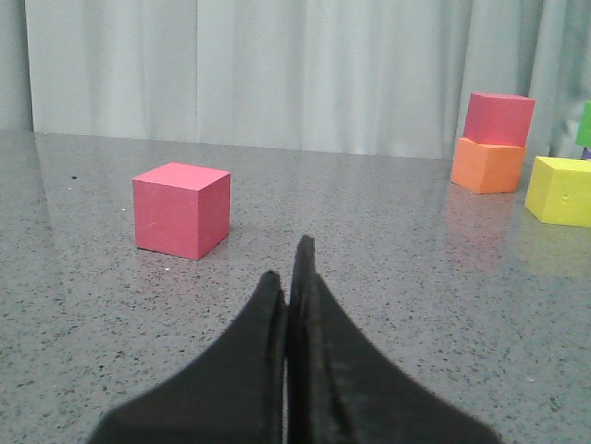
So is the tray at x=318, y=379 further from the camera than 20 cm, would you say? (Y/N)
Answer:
I can't spot any tray.
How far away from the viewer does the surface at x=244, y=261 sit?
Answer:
37.2 cm.
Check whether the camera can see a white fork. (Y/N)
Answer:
N.
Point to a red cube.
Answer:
x=181, y=209
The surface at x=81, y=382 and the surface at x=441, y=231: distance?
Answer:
34.8 cm.
